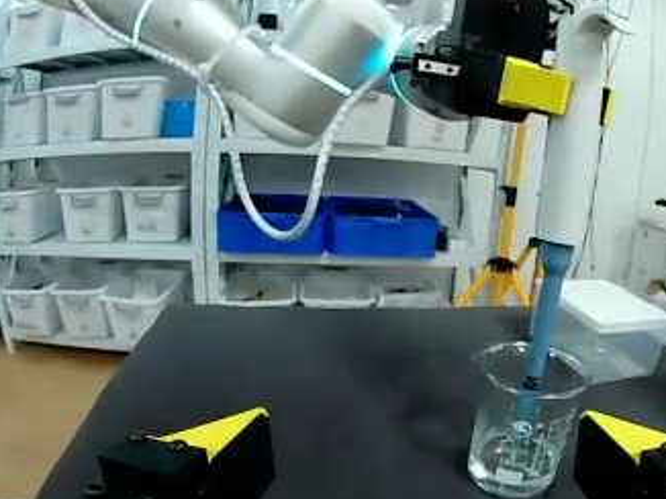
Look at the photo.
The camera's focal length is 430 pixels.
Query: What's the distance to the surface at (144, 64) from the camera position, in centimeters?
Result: Somewhere near 187.8 centimeters.
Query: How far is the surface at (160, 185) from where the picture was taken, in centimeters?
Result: Close to 199.0 centimeters.
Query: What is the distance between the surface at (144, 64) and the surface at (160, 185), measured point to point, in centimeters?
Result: They're about 61.7 centimeters apart.
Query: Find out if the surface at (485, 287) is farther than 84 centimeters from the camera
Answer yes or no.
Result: yes
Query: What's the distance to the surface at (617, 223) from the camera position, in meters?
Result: The surface at (617, 223) sits about 2.249 meters away.
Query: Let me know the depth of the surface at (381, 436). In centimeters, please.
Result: Estimated at 28.4 centimeters.
